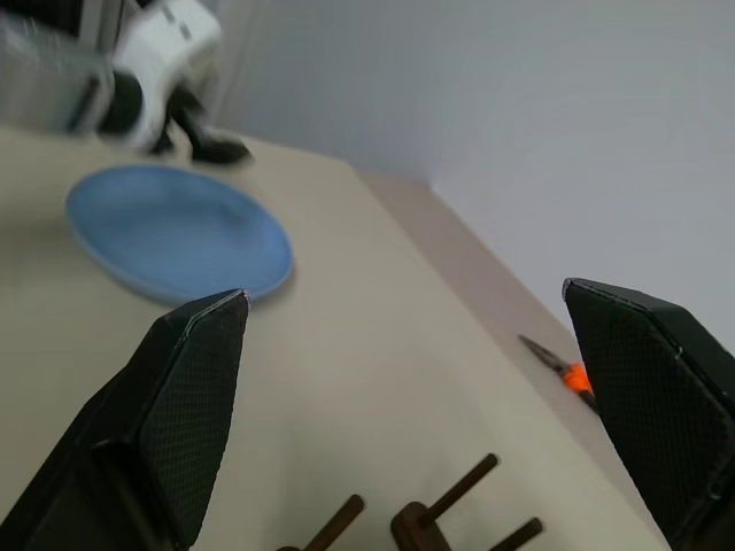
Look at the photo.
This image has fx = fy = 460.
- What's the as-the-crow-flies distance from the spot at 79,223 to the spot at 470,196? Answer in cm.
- Around 59.5 cm.
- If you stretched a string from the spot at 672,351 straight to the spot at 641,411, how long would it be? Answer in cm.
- Just about 1.2 cm.
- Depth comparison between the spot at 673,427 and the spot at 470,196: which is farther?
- My answer is the spot at 470,196.
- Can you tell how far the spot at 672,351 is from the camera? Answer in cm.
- About 6.8 cm from the camera.
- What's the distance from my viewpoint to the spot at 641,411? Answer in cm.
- Estimated at 7.4 cm.
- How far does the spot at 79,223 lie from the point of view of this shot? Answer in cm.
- I'd say 34.8 cm.
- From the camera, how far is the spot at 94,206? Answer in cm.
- 37.3 cm or so.
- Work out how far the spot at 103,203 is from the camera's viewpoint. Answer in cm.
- Somewhere near 38.3 cm.
